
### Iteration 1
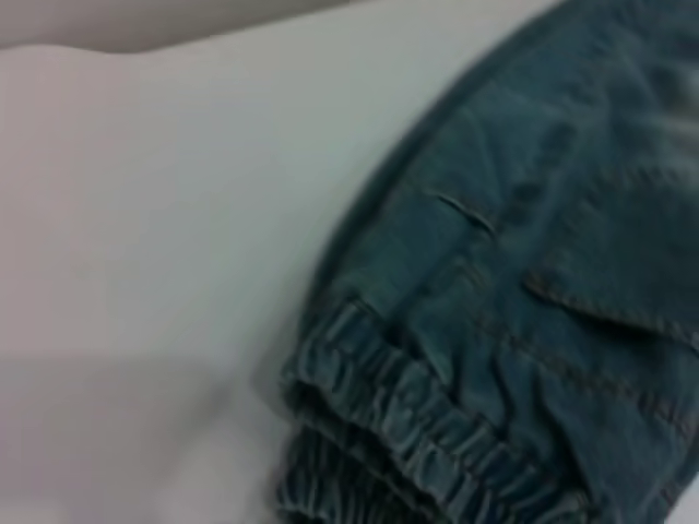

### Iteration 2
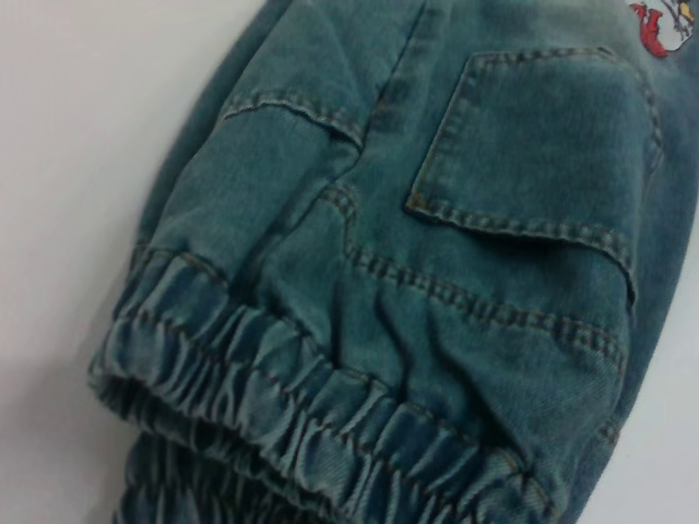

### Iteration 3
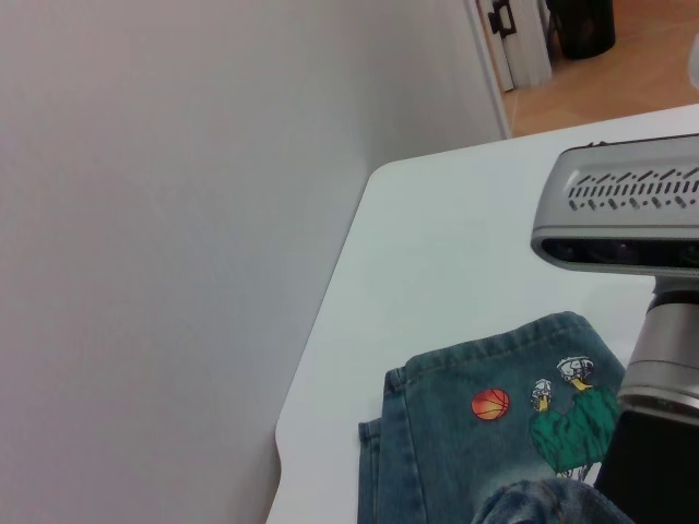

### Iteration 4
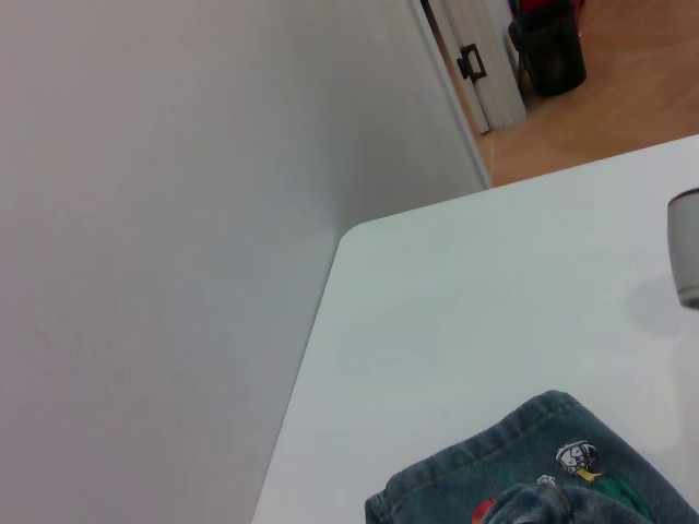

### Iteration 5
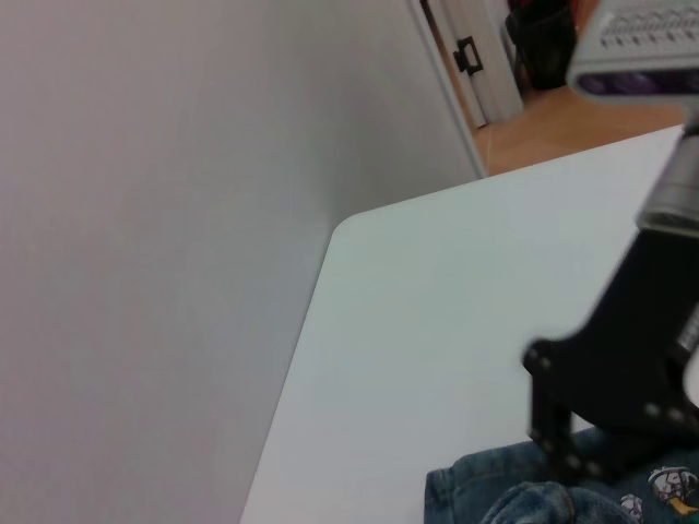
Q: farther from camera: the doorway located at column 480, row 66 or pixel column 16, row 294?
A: The doorway located at column 480, row 66 is further away.
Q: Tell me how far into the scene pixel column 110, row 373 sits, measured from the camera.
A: That's 40.4 centimeters.
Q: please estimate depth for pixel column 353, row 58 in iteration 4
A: Roughly 88.3 centimeters from the viewpoint.
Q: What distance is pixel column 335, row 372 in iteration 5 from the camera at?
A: The depth is 55.8 centimeters.
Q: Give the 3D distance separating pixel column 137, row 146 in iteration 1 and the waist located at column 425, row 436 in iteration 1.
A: About 19.3 centimeters, straight-line.
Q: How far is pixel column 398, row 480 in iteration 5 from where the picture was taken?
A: It's 45.2 centimeters away.
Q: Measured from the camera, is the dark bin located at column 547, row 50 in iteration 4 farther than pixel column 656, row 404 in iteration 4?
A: yes
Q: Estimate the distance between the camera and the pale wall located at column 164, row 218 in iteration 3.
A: That's 44.9 centimeters.
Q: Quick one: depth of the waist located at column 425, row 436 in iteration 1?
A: 25.7 centimeters, roughly.
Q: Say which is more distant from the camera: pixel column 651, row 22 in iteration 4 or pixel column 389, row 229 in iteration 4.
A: Pixel column 651, row 22 in iteration 4 is further.
